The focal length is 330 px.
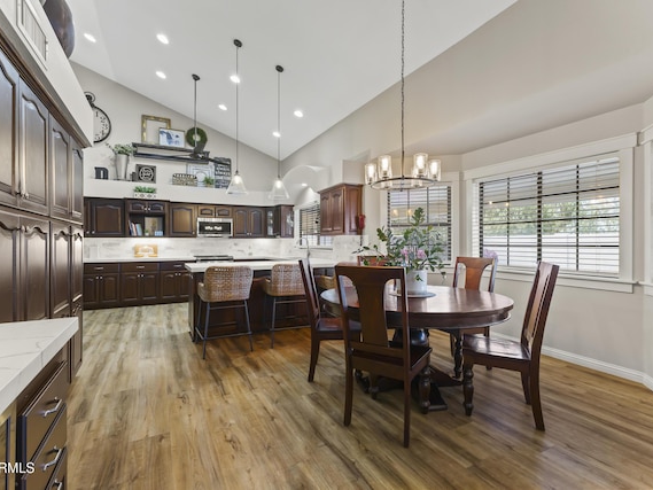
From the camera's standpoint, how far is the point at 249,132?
23.4 feet

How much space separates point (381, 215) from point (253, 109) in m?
3.23

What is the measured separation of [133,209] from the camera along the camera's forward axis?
20.9 ft

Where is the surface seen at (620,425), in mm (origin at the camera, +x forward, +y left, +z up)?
(2222, -1961, -1204)

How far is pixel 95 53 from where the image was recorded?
5804 mm

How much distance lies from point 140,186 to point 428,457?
658 cm

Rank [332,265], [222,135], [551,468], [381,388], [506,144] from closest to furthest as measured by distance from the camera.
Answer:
[551,468], [381,388], [506,144], [332,265], [222,135]

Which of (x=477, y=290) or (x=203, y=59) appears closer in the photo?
(x=477, y=290)

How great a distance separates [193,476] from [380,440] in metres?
1.08

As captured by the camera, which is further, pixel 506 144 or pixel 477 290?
pixel 506 144

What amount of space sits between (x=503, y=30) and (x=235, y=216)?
595cm

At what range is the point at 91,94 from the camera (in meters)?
6.42

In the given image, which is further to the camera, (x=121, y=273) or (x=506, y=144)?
(x=121, y=273)

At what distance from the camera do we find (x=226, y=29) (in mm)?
4240

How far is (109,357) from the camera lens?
3396mm

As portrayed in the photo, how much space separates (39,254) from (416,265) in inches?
102

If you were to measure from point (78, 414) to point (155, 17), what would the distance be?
4856 millimetres

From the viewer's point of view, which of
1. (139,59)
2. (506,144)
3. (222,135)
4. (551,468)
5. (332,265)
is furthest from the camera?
(222,135)

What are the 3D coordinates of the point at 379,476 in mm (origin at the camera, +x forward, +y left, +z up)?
(1702, -273, -1205)

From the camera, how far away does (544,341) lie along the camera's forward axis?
11.9ft

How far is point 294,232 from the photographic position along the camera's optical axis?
7.86 meters

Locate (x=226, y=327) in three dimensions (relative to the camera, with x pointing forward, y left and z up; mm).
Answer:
(4120, 1271, -1049)

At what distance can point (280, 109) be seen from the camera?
19.0 ft
